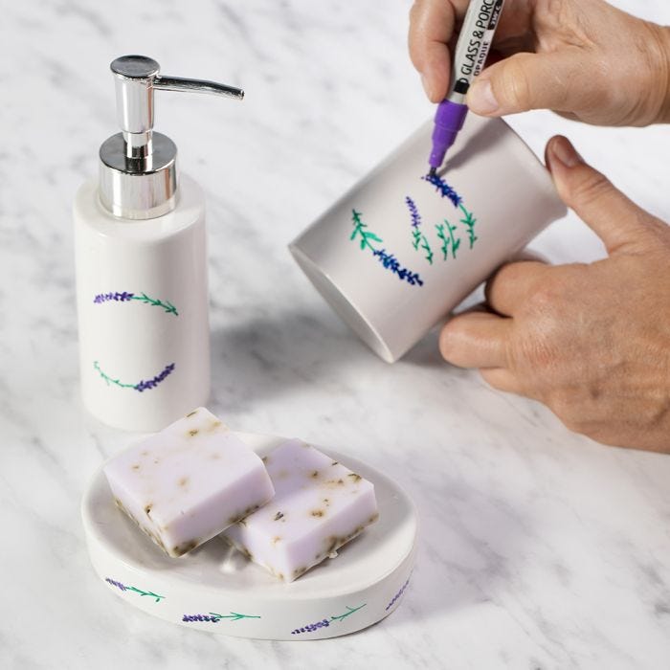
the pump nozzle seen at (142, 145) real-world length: 6.6cm
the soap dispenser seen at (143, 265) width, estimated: 5.6cm
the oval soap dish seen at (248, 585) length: 12.8cm
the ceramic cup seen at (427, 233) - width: 7.2cm
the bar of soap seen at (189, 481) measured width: 5.0cm
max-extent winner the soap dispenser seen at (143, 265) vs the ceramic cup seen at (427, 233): the soap dispenser
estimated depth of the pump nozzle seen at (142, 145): 81.0cm
